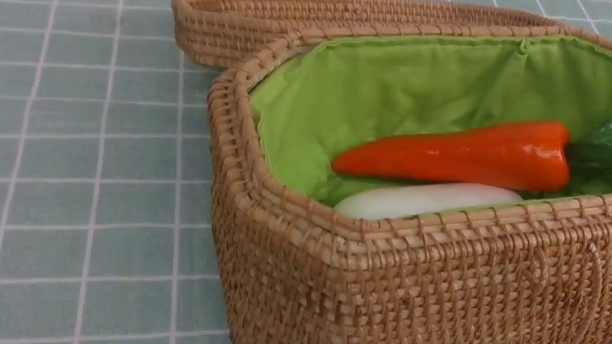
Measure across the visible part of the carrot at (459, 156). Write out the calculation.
Real size ~ 13.7 cm
Edges: (337, 156), (567, 156)
Size in the image = 567 - 337 = 230 px
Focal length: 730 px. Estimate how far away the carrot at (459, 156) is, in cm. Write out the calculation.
Distance = focal length * real size / size in the image = 730 * 13.7 / 230 = 43.5 cm
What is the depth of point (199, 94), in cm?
54.4
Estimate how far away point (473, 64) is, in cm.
43.8
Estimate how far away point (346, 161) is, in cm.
44.3
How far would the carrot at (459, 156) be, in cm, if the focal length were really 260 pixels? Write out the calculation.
Distance = focal length * real size / size in the image = 260 * 13.7 / 230 = 15.5 cm
